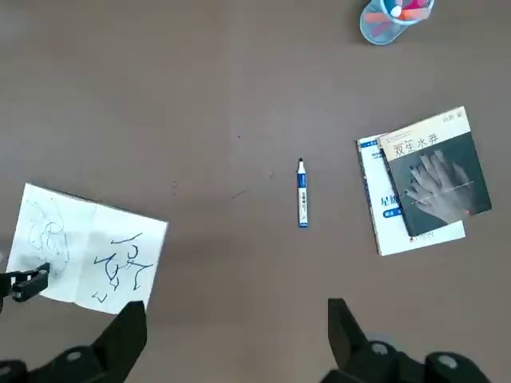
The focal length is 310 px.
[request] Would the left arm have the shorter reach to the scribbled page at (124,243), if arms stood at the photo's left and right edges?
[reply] yes
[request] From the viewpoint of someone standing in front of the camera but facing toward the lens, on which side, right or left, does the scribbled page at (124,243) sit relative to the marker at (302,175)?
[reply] right
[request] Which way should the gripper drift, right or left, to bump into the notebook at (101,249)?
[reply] left
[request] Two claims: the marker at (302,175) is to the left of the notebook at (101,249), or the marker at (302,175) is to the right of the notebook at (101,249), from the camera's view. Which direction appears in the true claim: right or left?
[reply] right
